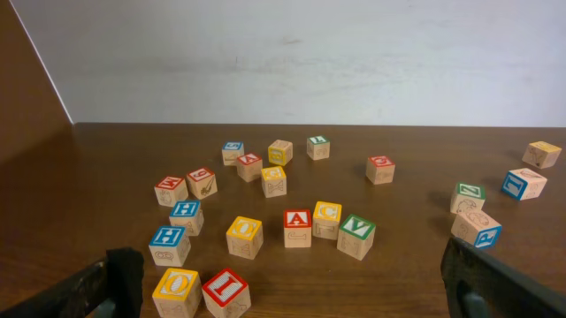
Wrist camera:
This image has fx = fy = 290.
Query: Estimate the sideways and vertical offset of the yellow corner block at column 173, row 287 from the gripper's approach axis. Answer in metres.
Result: left 0.095 m; down 0.137 m
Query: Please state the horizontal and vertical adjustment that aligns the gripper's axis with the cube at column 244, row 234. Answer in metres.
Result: left 0.041 m; down 0.133 m
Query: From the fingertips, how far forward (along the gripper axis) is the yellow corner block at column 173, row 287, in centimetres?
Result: 10.3 cm
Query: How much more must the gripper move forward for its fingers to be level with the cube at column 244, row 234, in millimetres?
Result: 167 mm
